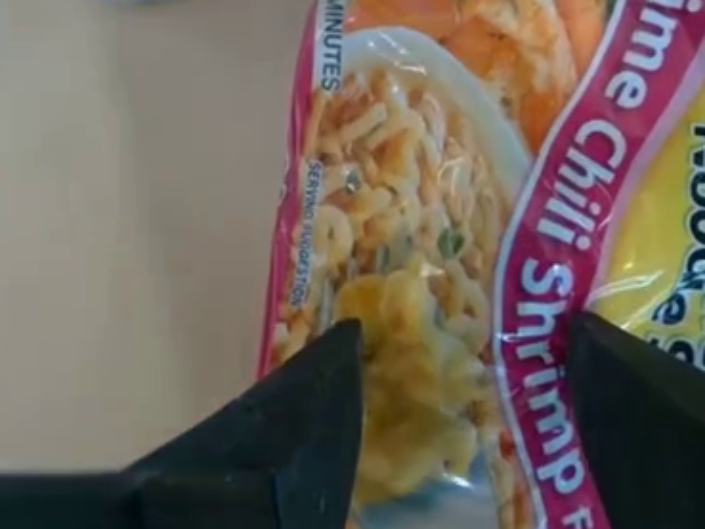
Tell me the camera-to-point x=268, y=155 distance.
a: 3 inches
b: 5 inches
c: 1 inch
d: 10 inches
b
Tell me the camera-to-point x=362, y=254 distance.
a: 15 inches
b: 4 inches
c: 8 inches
b
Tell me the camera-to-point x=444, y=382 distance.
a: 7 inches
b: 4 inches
b
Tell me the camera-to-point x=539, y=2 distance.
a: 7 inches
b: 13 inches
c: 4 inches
c
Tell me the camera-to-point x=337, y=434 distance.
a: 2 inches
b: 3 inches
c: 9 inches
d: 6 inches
b
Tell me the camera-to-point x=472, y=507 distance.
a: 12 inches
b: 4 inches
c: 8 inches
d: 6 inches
b
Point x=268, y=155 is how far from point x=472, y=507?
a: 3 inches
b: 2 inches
a
